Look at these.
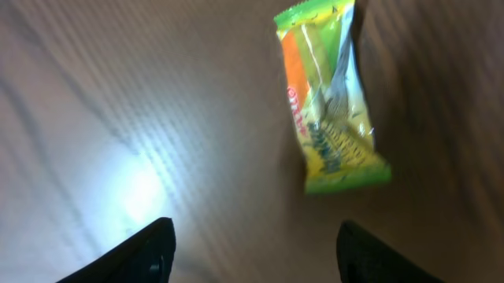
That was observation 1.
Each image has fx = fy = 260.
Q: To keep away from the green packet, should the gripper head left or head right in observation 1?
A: left
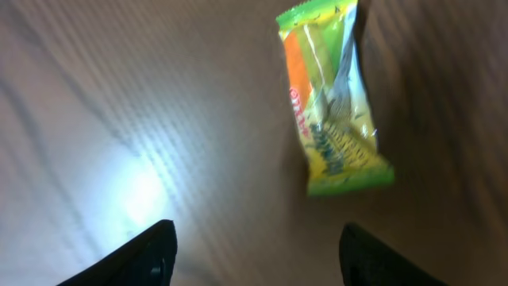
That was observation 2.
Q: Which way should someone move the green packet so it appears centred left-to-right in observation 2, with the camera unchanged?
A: left
